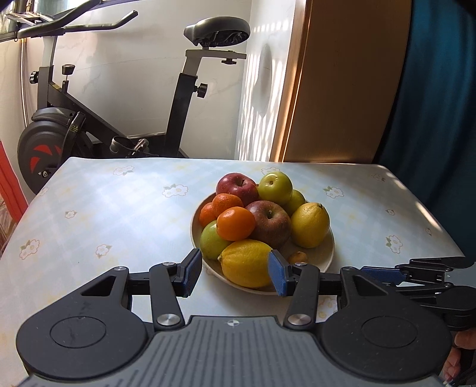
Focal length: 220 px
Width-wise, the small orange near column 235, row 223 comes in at 42 mm.
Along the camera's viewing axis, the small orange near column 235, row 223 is 227 mm out.
